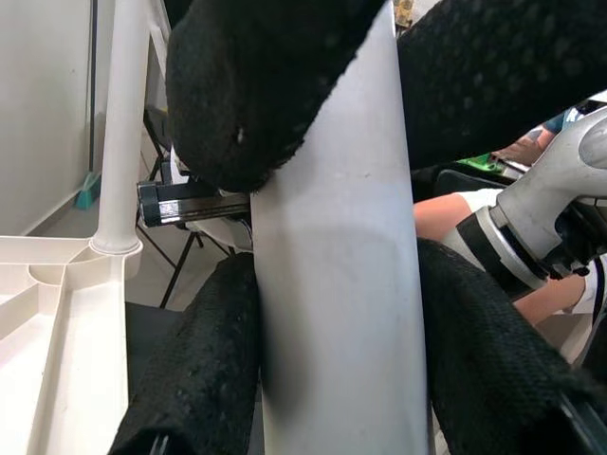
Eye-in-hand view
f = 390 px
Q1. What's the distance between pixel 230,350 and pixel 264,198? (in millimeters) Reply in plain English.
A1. The straight-line distance between pixel 230,350 and pixel 264,198 is 30 millimeters.

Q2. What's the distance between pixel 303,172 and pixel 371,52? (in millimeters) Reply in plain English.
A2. The straight-line distance between pixel 303,172 and pixel 371,52 is 26 millimeters.

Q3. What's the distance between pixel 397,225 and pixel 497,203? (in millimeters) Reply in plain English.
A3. The straight-line distance between pixel 397,225 and pixel 497,203 is 216 millimeters.

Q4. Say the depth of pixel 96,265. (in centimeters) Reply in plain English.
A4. Looking through the camera, pixel 96,265 is about 41.1 centimeters away.

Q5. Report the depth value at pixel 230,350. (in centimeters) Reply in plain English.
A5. Pixel 230,350 has a depth from the camera of 6.5 centimeters.

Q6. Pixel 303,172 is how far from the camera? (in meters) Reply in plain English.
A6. The range from the camera to pixel 303,172 is 0.073 meters.

